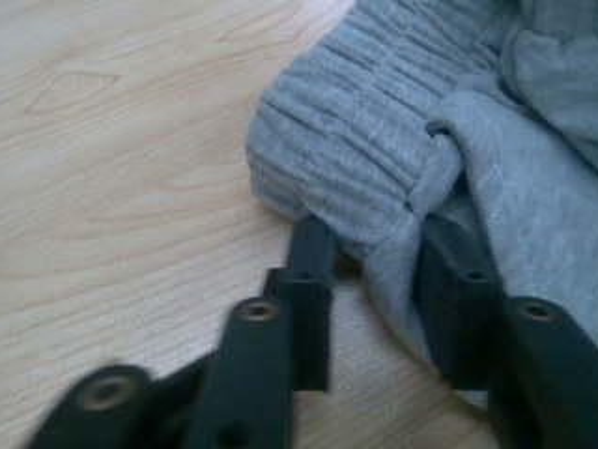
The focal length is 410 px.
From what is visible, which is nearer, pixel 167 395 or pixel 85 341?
pixel 167 395

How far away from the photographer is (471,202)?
9.5cm

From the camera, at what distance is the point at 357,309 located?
0.357 ft

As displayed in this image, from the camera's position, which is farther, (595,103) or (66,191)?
(66,191)

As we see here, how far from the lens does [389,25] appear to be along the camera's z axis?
0.11 metres

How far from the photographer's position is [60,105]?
0.471ft

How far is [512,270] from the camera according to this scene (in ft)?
0.27

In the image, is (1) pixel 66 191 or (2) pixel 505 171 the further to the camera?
(1) pixel 66 191

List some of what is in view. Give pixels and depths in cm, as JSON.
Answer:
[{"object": "ribbed hem", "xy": [355, 141], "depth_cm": 9.4}]

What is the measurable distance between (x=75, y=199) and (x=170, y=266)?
3.9cm

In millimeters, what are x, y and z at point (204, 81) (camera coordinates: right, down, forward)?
(-33, -50, 144)

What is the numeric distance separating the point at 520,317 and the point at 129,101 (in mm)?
135

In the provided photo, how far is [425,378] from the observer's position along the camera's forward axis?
10.1cm

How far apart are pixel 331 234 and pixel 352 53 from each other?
0.05 meters

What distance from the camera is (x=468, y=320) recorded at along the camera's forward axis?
0.07 meters

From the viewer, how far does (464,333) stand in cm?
7.2

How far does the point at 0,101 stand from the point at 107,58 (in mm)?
37

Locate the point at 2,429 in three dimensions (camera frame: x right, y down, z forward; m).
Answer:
(-0.071, 0.049, 0.103)
